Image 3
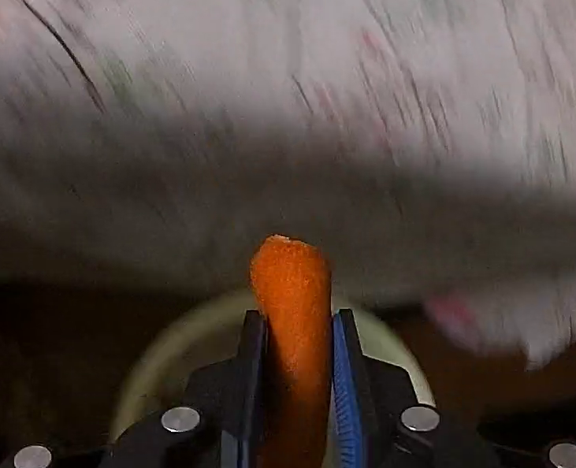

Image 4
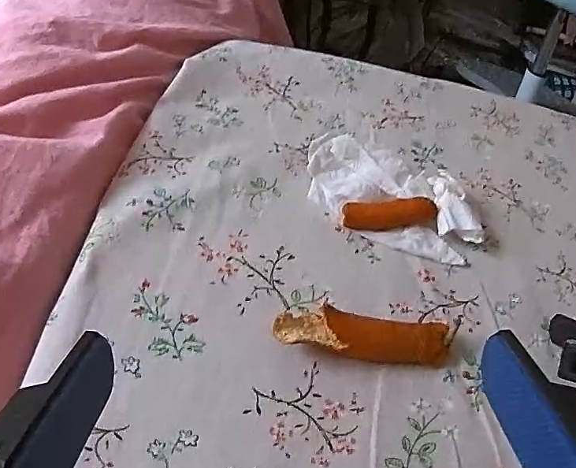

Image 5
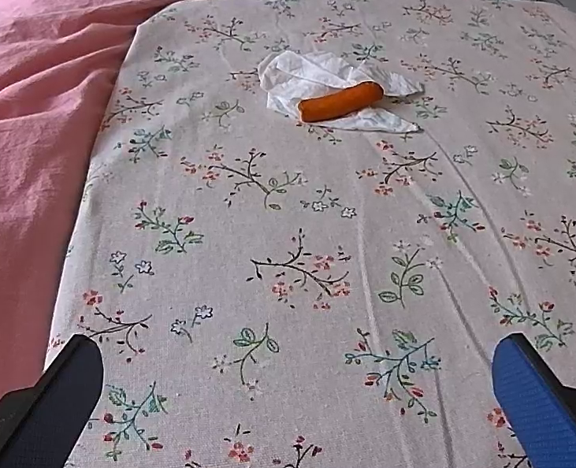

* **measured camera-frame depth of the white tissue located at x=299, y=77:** 35.8 cm
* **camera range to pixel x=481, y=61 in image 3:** 17.3 cm
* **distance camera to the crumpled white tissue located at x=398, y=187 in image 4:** 32.0 cm
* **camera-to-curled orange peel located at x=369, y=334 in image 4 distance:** 23.5 cm
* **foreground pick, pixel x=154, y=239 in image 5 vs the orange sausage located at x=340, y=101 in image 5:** pixel x=154, y=239 in image 5
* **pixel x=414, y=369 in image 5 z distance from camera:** 21.6 cm
